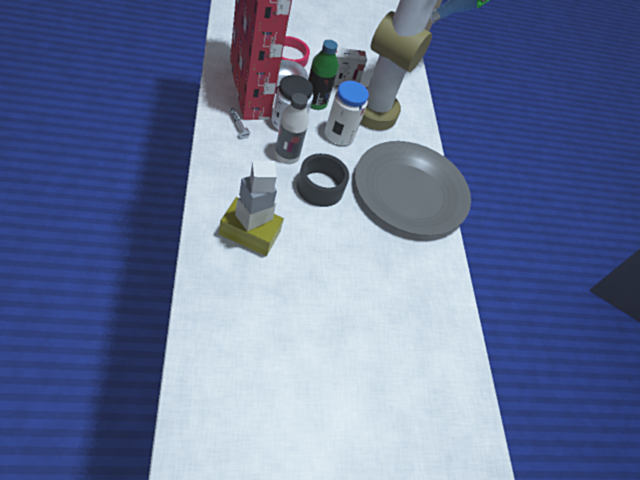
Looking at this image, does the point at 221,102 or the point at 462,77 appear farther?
the point at 462,77

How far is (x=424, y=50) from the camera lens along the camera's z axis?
110.2 centimetres

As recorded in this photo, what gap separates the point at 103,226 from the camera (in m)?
1.972

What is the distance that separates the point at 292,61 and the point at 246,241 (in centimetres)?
49.7

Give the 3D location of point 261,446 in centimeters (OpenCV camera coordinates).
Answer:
(-8.4, 29.5, 79.3)

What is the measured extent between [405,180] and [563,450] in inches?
49.63

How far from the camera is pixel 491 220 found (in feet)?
7.810

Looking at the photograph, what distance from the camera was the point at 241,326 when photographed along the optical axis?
2.921 feet

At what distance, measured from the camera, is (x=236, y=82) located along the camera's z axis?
1.187 meters

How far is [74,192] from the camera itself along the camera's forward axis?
2026mm

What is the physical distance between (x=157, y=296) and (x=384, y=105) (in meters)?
1.074

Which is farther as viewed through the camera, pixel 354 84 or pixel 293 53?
pixel 293 53

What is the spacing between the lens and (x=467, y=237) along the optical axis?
7.538ft

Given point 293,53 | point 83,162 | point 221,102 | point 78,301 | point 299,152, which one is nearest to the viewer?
point 299,152

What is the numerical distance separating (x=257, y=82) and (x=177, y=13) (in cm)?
193.1

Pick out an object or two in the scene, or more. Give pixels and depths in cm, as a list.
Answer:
- plate [413, 187]: 113.8 cm

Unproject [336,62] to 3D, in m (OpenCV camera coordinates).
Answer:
(0.034, -0.363, 1.134)

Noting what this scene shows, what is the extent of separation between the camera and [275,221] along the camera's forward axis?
3.172ft
